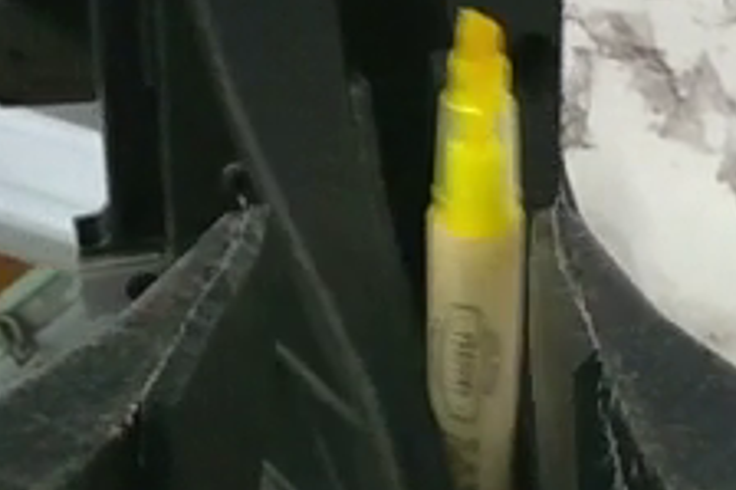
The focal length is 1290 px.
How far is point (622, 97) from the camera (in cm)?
64.8
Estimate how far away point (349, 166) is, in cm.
16.7
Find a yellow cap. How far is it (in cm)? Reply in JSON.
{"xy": [481, 156], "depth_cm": 14.6}
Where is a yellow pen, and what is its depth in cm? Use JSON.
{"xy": [471, 225], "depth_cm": 14.8}
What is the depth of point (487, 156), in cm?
14.6
